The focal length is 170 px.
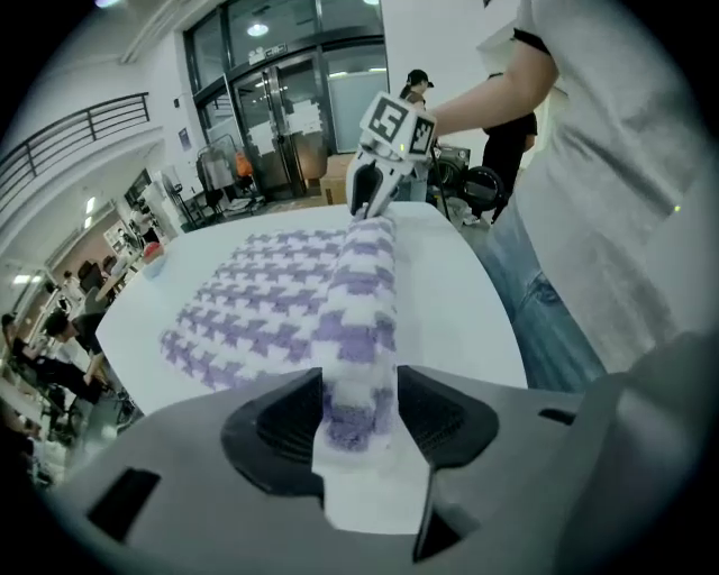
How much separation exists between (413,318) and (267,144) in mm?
4149

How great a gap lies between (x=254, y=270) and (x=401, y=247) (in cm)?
26.3

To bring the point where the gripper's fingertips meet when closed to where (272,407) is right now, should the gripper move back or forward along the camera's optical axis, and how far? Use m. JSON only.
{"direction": "back", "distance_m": 0.053}

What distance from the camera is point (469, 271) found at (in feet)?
0.76

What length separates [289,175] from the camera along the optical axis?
3042 mm

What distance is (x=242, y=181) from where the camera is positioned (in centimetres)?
278.6

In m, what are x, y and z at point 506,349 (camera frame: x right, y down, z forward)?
(0.157, 0.070, 0.145)

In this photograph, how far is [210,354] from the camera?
16.5 cm

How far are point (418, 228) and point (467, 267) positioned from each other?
5.40 inches

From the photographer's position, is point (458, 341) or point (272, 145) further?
point (272, 145)

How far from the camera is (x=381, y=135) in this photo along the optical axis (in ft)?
0.59

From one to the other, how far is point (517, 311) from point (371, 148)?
13.60 inches

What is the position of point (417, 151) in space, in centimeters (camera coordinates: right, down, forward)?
(7.5, -17.9, 18.6)

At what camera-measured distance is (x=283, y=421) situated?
61mm

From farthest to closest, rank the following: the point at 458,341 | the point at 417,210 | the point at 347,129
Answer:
1. the point at 347,129
2. the point at 417,210
3. the point at 458,341

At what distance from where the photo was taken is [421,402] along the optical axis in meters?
0.08

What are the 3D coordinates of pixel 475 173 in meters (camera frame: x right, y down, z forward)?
(1.355, -1.322, 1.572)

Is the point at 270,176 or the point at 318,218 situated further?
the point at 270,176

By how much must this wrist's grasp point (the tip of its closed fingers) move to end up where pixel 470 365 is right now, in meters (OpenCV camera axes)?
(0.100, 0.026, 0.033)

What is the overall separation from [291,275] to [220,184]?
13.419 feet

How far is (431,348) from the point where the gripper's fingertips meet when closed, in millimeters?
83

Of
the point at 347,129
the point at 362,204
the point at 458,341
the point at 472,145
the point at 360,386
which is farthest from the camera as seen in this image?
the point at 347,129

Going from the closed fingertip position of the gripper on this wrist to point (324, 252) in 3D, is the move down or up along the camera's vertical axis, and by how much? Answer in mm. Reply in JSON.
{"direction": "up", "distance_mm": 110}

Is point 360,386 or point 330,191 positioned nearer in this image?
point 360,386

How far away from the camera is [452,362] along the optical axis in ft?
0.48

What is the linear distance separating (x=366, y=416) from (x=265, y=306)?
0.19 m

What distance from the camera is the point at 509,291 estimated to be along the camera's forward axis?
229 millimetres
